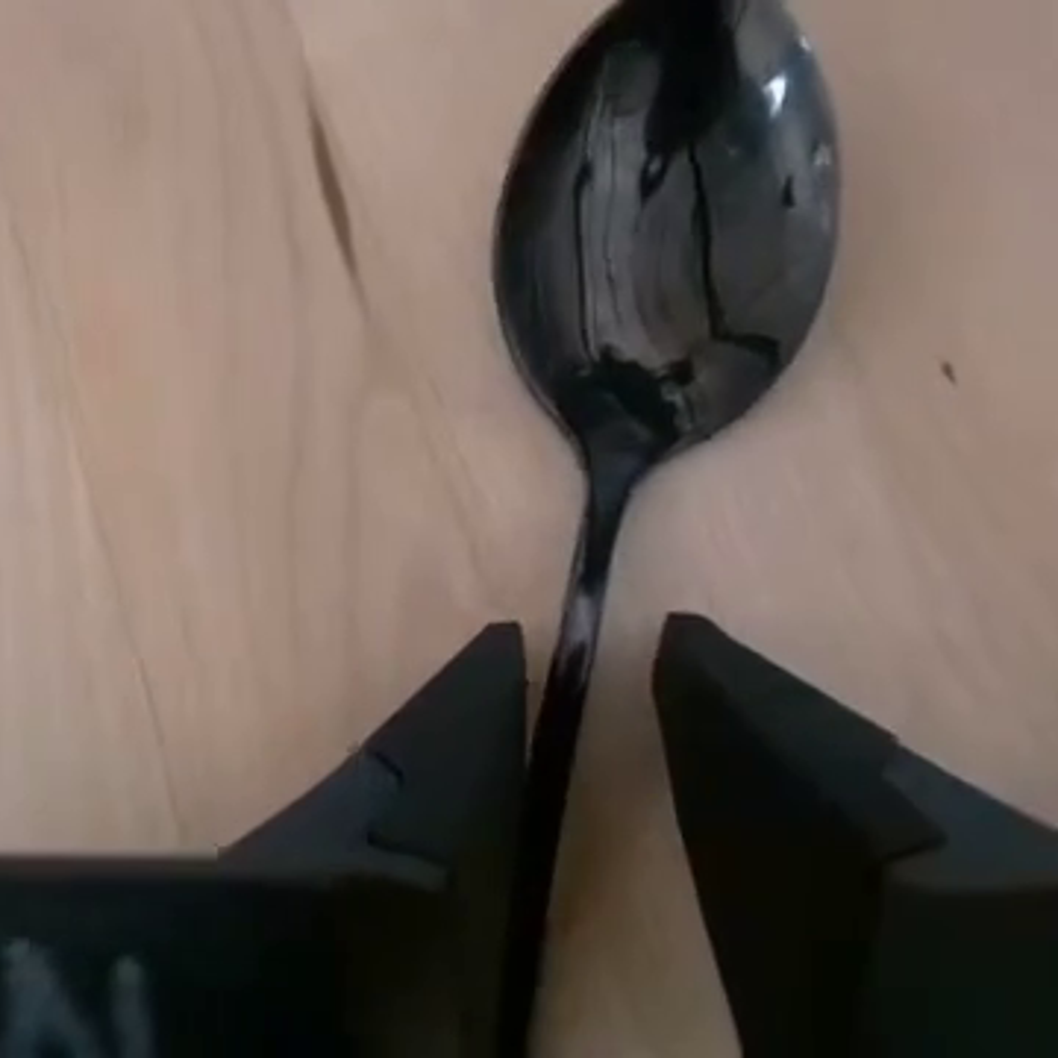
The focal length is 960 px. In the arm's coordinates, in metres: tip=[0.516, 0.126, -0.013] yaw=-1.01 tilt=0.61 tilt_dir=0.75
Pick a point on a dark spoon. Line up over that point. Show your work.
Dark spoon: pixel (671, 236)
Spot straight below the gripper: (589, 694)
Offset right in the picture ~ 0.009 m
Offset up in the picture ~ 0.045 m
Picture right, in the arm's axes = (cos(yaw), sin(yaw)) = (cos(-1.01), sin(-1.01)) = (0.532, -0.847)
Picture up, in the arm's axes = (-sin(yaw), cos(yaw)) = (0.847, 0.532)
Move = offset right * picture right + offset up * picture up = 0.009 * (0.532, -0.847) + 0.045 * (0.847, 0.532) = (0.043, 0.016) m
Goal = tip + move = (0.516, 0.126) + (0.043, 0.016) = (0.559, 0.142) m
Distance to move = sqrt(0.043**2 + 0.016**2) = 0.046 m
Lined up before moving (within 0.02 m)? 0.046 >= 0.02, so no
